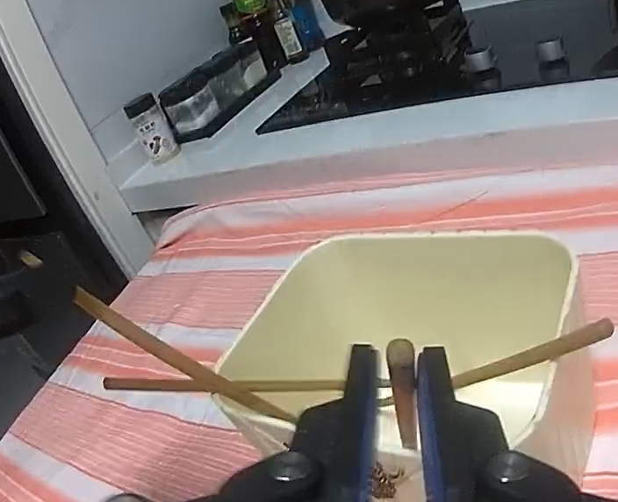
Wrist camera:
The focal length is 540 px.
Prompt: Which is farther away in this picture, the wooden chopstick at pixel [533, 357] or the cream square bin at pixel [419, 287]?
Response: Looks like the cream square bin.

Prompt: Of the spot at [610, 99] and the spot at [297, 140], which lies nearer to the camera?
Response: The spot at [610, 99].

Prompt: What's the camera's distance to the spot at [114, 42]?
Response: The camera is 33.2 inches from the spot at [114, 42].

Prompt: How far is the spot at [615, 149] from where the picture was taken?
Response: Close to 17.2 inches.

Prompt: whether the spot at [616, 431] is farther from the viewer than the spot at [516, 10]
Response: No

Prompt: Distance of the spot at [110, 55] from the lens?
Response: Maybe 33.0 inches.

